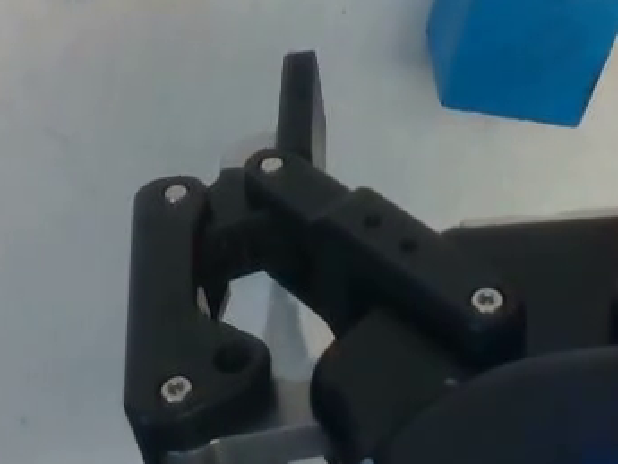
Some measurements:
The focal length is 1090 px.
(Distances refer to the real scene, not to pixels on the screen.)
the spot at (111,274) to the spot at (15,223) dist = 4.5 centimeters
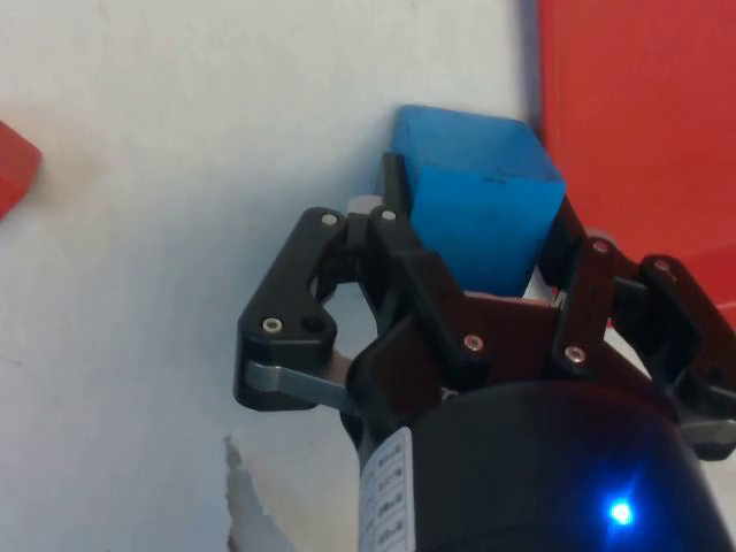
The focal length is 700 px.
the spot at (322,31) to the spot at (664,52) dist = 12.6 centimeters
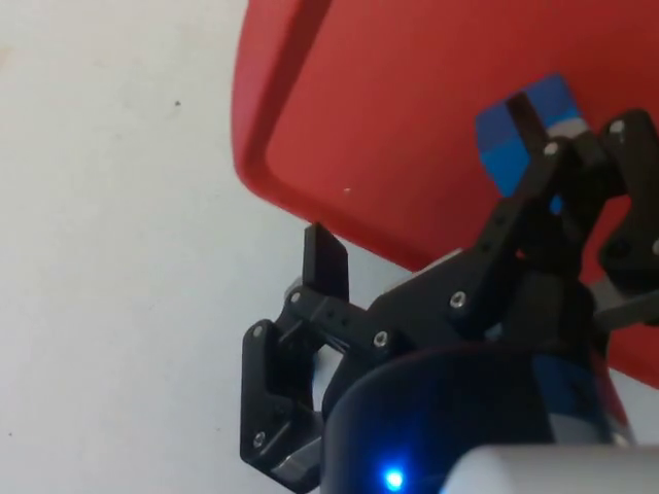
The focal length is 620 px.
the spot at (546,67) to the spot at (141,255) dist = 28.7 centimeters
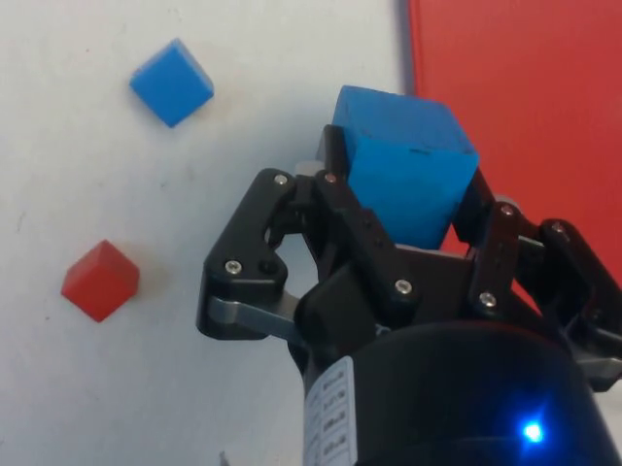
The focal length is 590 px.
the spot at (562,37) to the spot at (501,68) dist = 3.7 centimeters
